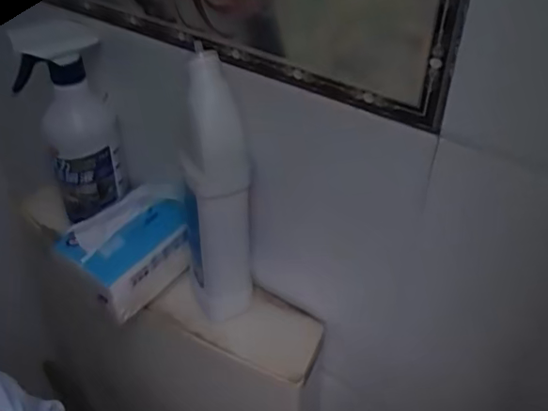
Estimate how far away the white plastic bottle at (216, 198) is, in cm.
47.6
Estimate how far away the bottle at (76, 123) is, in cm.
56.5
